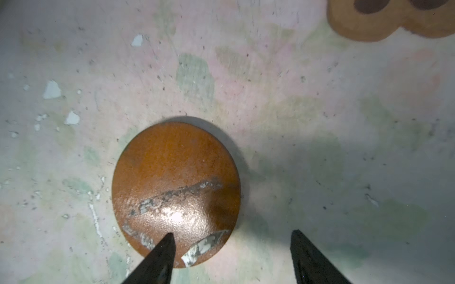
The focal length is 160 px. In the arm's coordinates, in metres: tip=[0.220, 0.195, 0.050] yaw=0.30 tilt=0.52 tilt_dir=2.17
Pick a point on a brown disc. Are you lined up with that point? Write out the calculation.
Brown disc: pixel (176, 180)
Where the gripper would land: (236, 216)
Gap right in the image ≈ -0.049 m
Gap up in the image ≈ 0.026 m
Image right, in the arm's axes = (cos(yaw), sin(yaw)) = (cos(0.30), sin(0.30)) = (0.955, 0.296)
Image up, in the arm's axes = (-sin(yaw), cos(yaw)) = (-0.296, 0.955)
Move = gap right * image right + gap up * image up = -0.049 * (0.955, 0.296) + 0.026 * (-0.296, 0.955) = (-0.054, 0.010) m
Target = tip + move = (0.220, 0.195) + (-0.054, 0.010) = (0.166, 0.205) m
Distance to move = sqrt((-0.054)^2 + 0.010^2) = 0.055 m
Lined up (within 0.02 m)? 0.055 >= 0.02, so no
